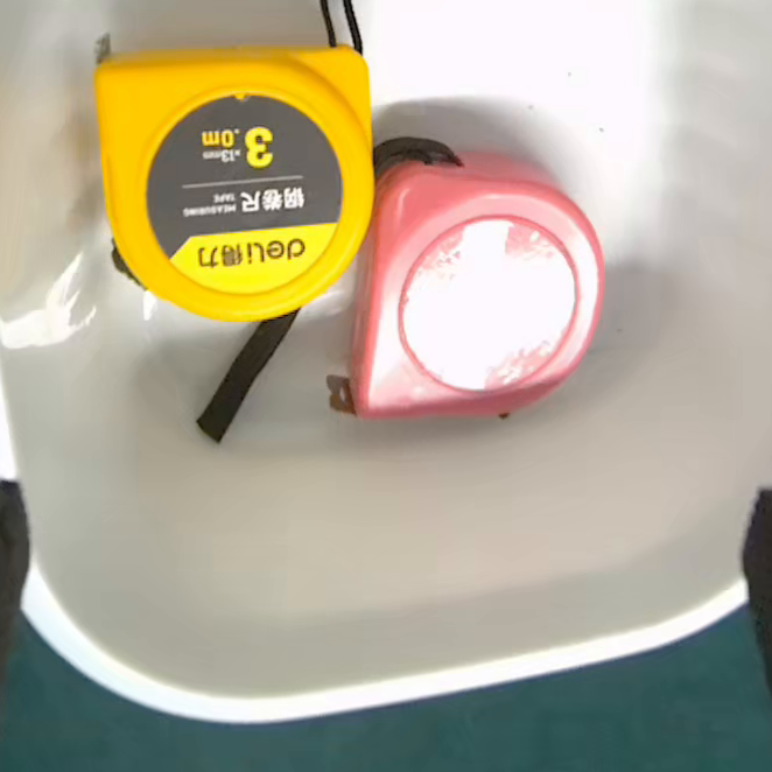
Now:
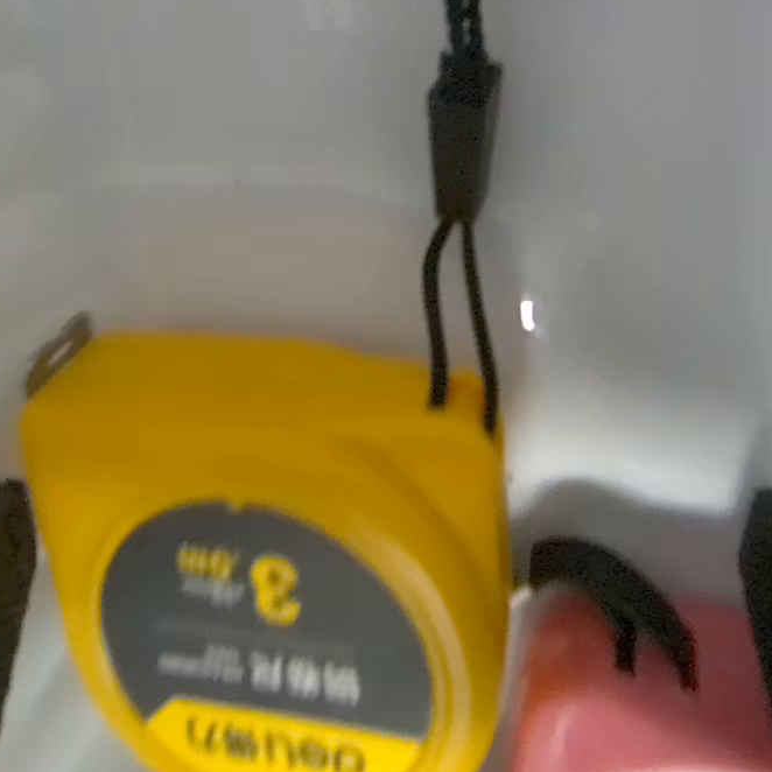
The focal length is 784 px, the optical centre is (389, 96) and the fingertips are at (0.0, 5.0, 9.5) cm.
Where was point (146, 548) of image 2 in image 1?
[180, 138]
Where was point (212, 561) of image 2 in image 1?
[221, 137]
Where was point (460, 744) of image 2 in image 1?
[352, 213]
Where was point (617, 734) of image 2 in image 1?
[432, 189]
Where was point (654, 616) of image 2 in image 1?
[438, 150]
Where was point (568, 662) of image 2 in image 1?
[401, 169]
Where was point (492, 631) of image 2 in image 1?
[368, 167]
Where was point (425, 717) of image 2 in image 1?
[338, 210]
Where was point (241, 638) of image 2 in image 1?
[235, 185]
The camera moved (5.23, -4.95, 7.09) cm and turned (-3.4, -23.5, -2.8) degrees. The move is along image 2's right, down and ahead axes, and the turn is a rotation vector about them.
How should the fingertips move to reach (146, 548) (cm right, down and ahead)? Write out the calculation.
Same point in image 1: (180, 138)
Lens distortion: small
Corrected for the turn = (180, 138) rotated by (3.4, 23.5, 2.8) degrees = (507, 88)
Parallax in y = 88 − 548 = -460 px
Pixels from centre = 88 − 96 = -8 px
Depth = (focal length × move down − pixels from centre × move ahead) / parallax = (784 × (-4.95) − (-8) × 7.09) / (-460) = (-3880.8 − (-56.72)) / (-460) = -3824.08 / (-460) = 8.3 cm
Right of the camera ≈ -2.6 cm
Down from the camera ≈ 4.5 cm
Offset = (right, down, depth) − fingertips = (-2.6, 4.5, 8.3) − (0.0, 5.0, 9.5) = (-2.6, -0.5, -1.2) cm
Between the fingers? maybe
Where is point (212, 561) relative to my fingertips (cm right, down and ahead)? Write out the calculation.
Same point in image 1: (221, 137)
Lens distortion: small
Corrected for the turn = (221, 137) rotated by (3.4, 23.5, 2.8) degrees = (546, 89)
Parallax in y = 89 − 561 = -472 px
Pixels from centre = 89 − 96 = -7 px
Depth = (focal length × move down − pixels from centre × move ahead) / parallax = (784 × (-4.95) − (-7) × 7.09) / (-472) = (-3880.8 − (-49.63)) / (-472) = -3831.17 / (-472) = 8.1 cm
Right of the camera ≈ -1.8 cm
Down from the camera ≈ 4.5 cm
Offset = (right, down, depth) − fingertips = (-1.8, 4.5, 8.1) − (0.0, 5.0, 9.5) = (-1.8, -0.5, -1.4) cm
Between the fingers? maybe
